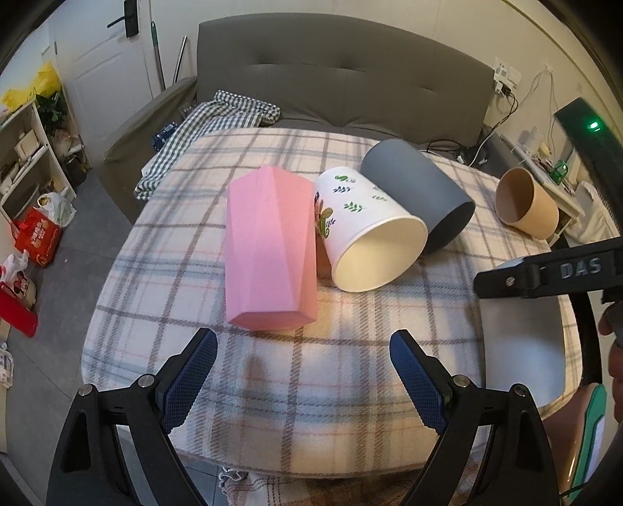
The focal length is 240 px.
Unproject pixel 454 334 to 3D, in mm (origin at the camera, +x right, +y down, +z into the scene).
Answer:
(123, 54, 161)

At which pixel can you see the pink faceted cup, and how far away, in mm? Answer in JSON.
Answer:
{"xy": [269, 248], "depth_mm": 127}

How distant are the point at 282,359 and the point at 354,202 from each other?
0.360ft

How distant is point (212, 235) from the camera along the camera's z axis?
19.7 centimetres

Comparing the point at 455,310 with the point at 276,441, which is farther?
the point at 455,310

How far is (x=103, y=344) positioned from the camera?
0.133 meters

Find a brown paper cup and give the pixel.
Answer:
[526,202]

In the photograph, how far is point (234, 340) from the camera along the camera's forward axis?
0.493 feet

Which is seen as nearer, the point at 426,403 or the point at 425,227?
the point at 426,403

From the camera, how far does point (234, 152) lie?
10.74 inches

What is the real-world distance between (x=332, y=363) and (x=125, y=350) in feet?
0.501

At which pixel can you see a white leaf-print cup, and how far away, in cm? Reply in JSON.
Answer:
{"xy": [366, 229], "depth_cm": 12.8}

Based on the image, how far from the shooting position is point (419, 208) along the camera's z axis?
16.2cm

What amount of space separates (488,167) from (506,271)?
0.887 m

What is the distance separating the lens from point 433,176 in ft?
0.538

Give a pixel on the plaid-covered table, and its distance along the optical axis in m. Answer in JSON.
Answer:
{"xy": [273, 409], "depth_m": 0.128}

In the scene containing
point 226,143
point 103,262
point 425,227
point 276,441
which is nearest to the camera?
point 276,441

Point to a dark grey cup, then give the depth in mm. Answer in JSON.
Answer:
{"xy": [421, 194], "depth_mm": 162}

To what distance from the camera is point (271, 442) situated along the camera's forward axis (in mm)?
116

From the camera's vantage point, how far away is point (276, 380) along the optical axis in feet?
0.454

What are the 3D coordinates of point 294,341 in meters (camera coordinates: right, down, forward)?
(-0.006, 0.049, 0.154)

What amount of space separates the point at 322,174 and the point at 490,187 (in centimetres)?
33.3

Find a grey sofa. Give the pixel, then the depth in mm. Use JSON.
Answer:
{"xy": [343, 77], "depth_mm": 633}
